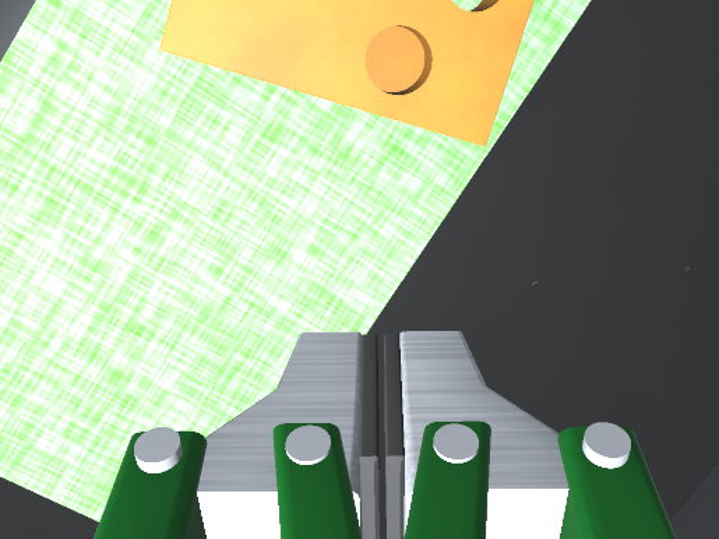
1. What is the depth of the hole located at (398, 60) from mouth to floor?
2 centimeters
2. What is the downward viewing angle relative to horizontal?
72 degrees
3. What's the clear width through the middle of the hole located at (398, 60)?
4 centimeters
